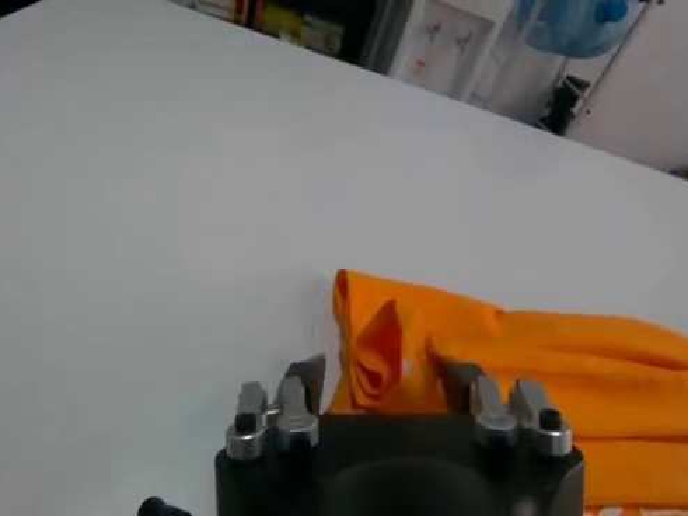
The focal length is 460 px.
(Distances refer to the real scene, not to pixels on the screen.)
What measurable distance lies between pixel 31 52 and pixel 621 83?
2088 mm

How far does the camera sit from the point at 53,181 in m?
0.28

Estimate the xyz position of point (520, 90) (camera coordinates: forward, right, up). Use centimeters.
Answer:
(186.5, 72.0, 68.0)

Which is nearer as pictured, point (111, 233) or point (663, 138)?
point (111, 233)

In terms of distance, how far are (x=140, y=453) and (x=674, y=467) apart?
0.29 metres

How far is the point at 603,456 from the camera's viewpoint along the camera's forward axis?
25.5 centimetres

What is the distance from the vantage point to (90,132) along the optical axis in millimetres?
322

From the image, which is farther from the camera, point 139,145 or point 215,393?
point 139,145

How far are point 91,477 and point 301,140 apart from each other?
30.6 cm

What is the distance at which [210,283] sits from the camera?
10.00 inches

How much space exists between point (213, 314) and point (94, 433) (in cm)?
7.7

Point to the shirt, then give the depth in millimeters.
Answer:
(582, 379), 276 millimeters

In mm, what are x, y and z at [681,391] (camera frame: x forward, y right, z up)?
(284, 215, -85)

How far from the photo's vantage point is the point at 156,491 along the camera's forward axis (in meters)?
0.17

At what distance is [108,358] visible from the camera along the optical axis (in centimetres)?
20.5

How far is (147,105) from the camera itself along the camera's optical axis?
373mm

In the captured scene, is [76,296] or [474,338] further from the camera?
[474,338]

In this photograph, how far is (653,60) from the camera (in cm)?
179.1
